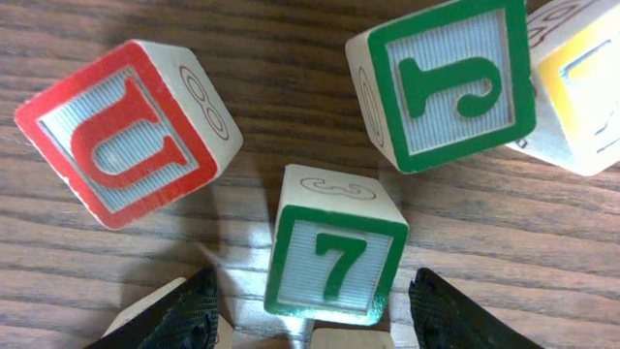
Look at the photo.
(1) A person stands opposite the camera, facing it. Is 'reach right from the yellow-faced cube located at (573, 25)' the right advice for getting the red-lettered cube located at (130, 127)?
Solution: Yes.
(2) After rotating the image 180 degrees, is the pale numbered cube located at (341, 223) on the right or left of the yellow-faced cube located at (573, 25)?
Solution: Right.
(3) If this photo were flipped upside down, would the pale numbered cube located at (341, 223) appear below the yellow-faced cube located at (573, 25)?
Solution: No.
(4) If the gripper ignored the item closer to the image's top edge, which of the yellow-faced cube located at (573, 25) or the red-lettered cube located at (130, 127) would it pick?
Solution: The red-lettered cube.
